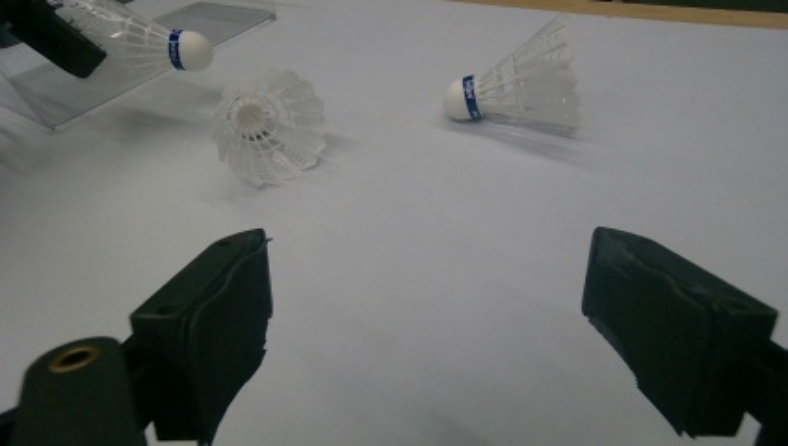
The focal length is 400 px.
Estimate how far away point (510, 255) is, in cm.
18.1
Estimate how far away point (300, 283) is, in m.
0.182
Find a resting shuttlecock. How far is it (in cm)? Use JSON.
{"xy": [145, 49], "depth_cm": 25.6}
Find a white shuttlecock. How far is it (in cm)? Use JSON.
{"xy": [270, 138], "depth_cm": 22.4}
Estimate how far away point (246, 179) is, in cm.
22.6
